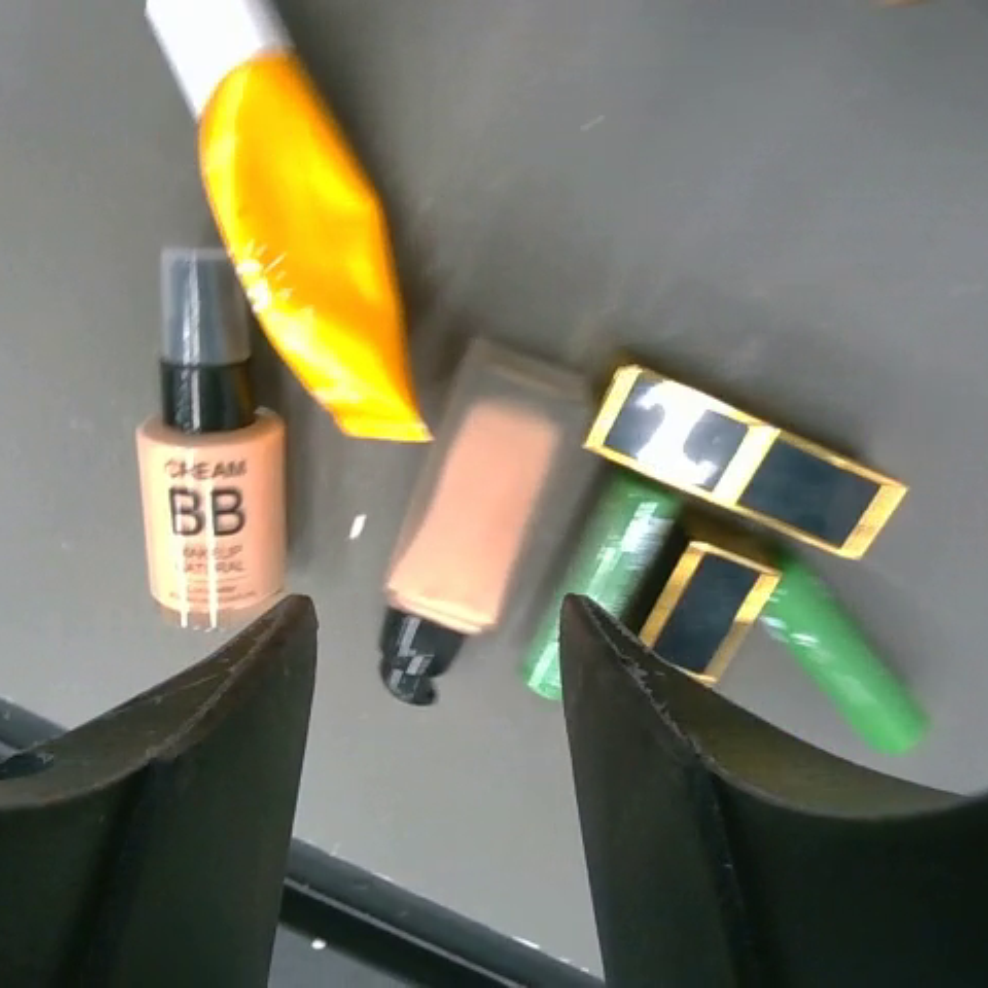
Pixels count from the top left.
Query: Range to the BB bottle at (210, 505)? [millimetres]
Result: 199 millimetres
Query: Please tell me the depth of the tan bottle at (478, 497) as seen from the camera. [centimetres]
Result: 19.8 centimetres
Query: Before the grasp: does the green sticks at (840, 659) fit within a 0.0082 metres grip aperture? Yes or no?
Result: no
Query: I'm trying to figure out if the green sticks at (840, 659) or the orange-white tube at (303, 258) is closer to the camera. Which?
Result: the orange-white tube
